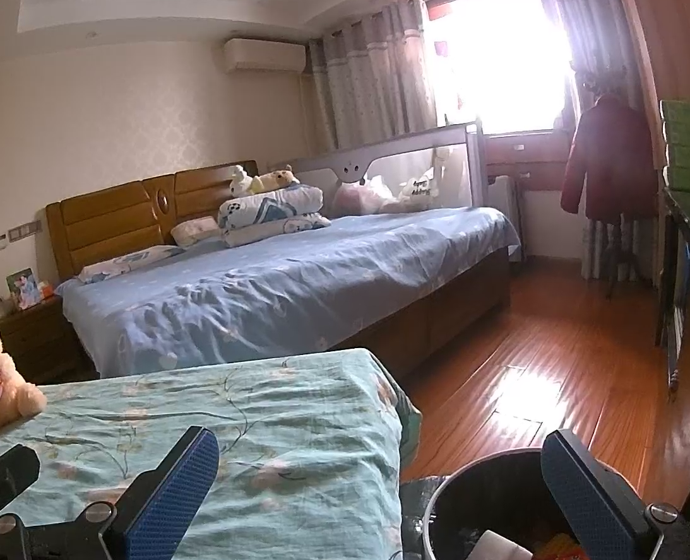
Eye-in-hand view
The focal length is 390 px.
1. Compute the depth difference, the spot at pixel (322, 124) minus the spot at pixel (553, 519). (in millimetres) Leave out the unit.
3225
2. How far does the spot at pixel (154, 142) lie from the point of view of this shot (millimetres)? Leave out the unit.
2633
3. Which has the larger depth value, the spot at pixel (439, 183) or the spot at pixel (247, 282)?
spot at pixel (439, 183)
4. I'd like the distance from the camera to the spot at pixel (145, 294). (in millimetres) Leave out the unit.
991
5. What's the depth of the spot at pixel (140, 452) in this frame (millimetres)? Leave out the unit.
391
